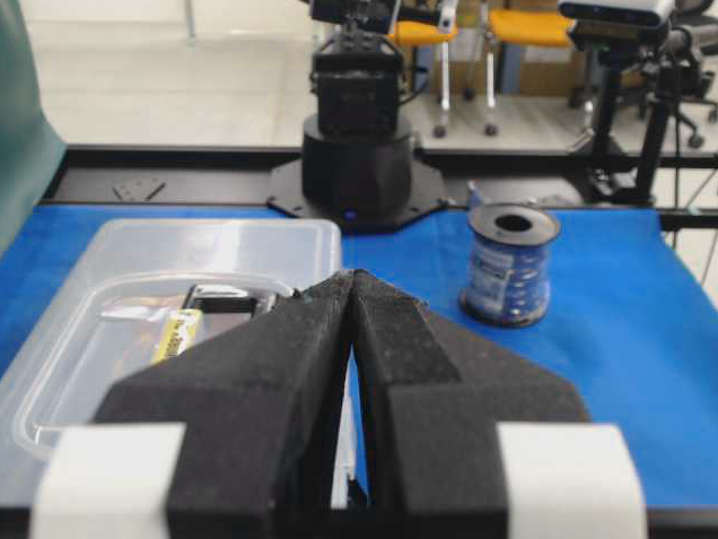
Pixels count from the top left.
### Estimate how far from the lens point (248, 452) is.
7.7 cm

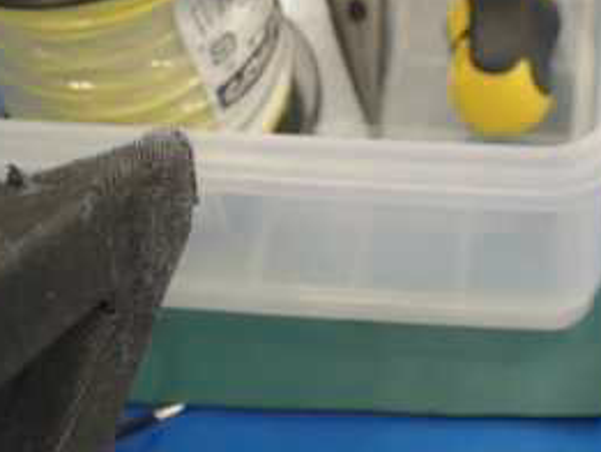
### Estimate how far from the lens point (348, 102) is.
37.9 cm

